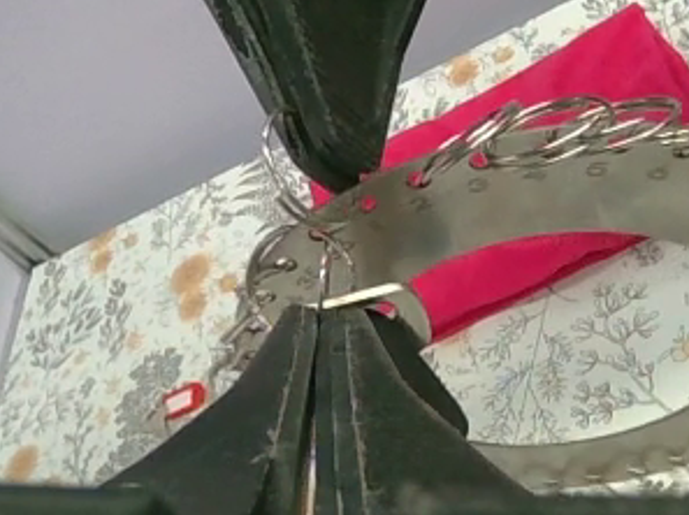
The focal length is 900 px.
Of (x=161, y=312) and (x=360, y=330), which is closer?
(x=360, y=330)

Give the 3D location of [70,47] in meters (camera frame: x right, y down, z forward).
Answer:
(-0.259, -0.198, 0.840)

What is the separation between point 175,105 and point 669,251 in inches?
20.43

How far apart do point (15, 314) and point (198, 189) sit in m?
0.25

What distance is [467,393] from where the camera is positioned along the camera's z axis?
0.58m

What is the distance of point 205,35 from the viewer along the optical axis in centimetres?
83.9

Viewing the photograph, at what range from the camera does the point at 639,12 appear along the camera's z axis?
689 millimetres

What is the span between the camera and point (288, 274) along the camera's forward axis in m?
0.17

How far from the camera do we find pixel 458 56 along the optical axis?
2.625 ft

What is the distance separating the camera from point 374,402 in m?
0.10

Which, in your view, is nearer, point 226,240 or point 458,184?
point 458,184

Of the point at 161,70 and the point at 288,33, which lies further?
the point at 161,70

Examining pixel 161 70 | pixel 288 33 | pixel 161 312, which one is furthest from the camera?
pixel 161 70

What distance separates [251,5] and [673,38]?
0.59m

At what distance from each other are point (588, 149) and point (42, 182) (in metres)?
0.88

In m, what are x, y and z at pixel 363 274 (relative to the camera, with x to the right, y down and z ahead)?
(0.003, 0.003, 0.170)

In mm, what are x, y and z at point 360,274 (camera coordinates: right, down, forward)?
(3, 3, 170)

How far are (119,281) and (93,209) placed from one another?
0.15m

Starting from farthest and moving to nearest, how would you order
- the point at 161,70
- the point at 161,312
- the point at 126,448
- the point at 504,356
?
the point at 161,70 > the point at 161,312 > the point at 126,448 > the point at 504,356

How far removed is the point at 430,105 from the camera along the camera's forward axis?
77.9cm

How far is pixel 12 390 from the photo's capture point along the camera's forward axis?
863 mm

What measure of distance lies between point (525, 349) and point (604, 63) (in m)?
0.24

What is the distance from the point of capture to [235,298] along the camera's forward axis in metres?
0.77
